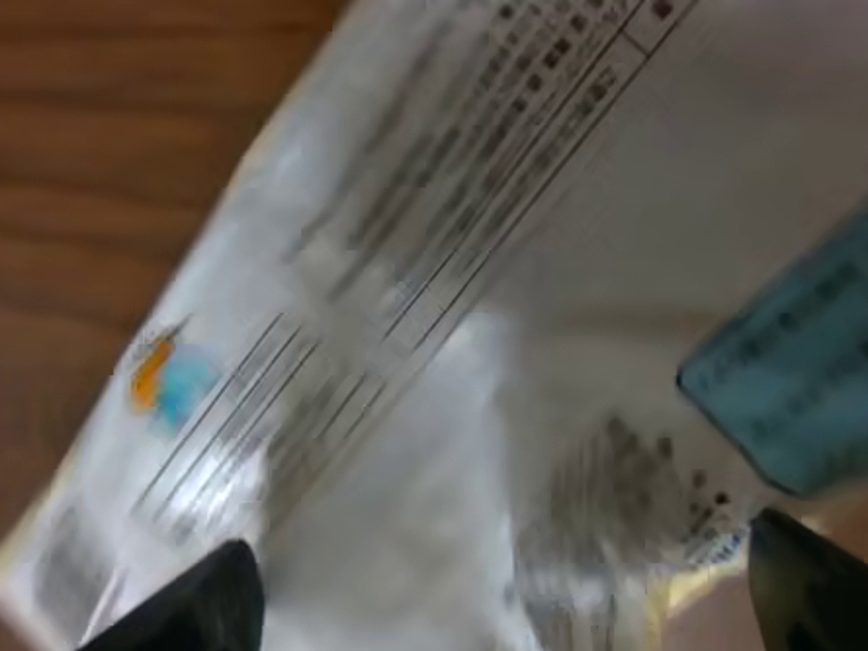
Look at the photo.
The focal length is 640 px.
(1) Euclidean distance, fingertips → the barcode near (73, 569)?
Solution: The fingertips are 13.5 cm from the barcode near (73, 569).
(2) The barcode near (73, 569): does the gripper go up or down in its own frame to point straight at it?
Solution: In the end effector's frame, pointing straight at the barcode near (73, 569) requires the gripper to move down.
